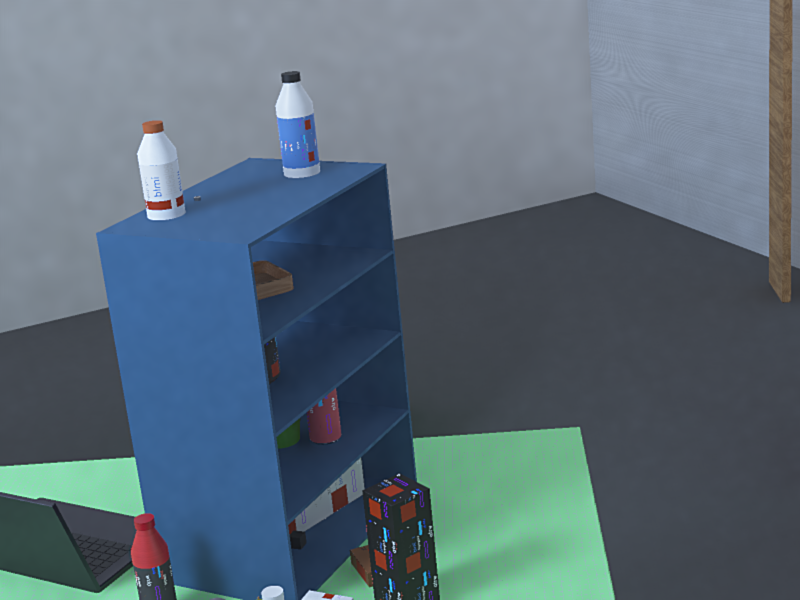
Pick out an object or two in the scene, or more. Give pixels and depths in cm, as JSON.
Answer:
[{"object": "laptop", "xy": [54, 547], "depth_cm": 219.2}]

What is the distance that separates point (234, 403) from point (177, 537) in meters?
0.289

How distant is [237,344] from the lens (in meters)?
1.997

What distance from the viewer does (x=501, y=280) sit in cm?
560.0

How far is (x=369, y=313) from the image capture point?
2.380 metres

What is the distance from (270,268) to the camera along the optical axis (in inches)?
87.94

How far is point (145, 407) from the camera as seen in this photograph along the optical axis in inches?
83.61

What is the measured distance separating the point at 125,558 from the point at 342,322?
534mm

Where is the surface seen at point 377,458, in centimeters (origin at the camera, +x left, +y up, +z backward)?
(4.0, -28.1, -248.2)

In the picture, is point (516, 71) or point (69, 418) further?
point (516, 71)

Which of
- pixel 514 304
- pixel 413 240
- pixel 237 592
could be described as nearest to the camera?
pixel 237 592

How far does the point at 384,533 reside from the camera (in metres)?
2.050

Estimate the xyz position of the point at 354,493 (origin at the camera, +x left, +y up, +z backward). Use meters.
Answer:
(0.079, -0.336, -2.428)

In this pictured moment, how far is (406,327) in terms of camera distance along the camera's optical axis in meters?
5.213

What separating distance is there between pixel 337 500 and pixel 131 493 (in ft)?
1.342

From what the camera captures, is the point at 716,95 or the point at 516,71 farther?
the point at 516,71

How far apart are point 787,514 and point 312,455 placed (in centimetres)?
186.1

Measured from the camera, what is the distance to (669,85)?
5.909 m
